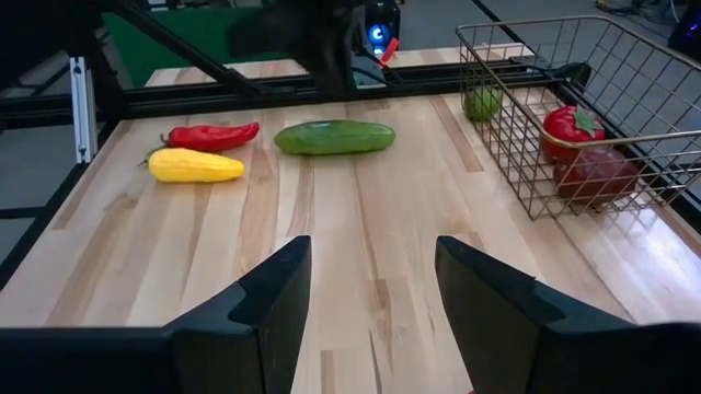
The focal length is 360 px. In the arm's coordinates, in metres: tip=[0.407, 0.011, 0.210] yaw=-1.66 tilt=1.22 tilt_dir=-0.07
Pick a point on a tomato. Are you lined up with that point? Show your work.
Tomato: at (573, 125)
Where the gripper would land if lowered vertically: below the image
Gap right in the image ≈ 0.248 m
Gap up in the image ≈ 0.303 m
Image right, in the arm's axes = (cos(yaw), sin(yaw)) = (cos(-1.66), sin(-1.66)) = (-0.089, -0.996)
Image up, in the arm's axes = (-sin(yaw), cos(yaw)) = (0.996, -0.089)
Move = gap right × image right + gap up × image up = 0.248 × (-0.089, -0.996) + 0.303 × (0.996, -0.089) = (0.280, -0.274) m
Target = tip + move = (0.407, 0.011) + (0.280, -0.274) = (0.687, -0.263) m
Distance to move = √(0.280² + (-0.274)²) = 0.392 m
Lined up (within 0.02 m)? 0.392 ≥ 0.02, so no
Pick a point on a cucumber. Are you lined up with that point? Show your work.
Cucumber: at (332, 137)
Where the gripper would land if lowered vertically: below the image
Gap right in the image ≈ -0.042 m
Gap up in the image ≈ 0.337 m
Image right, in the arm's axes = (cos(yaw), sin(yaw)) = (cos(-1.66), sin(-1.66)) = (-0.089, -0.996)
Image up, in the arm's axes = (-sin(yaw), cos(yaw)) = (0.996, -0.089)
Move = gap right × image right + gap up × image up = -0.042 × (-0.089, -0.996) + 0.337 × (0.996, -0.089) = (0.339, 0.012) m
Target = tip + move = (0.407, 0.011) + (0.339, 0.012) = (0.746, 0.023) m
Distance to move = √(0.339² + 0.012²) = 0.339 m
Lined up (within 0.02 m)? 0.339 ≥ 0.02, so no
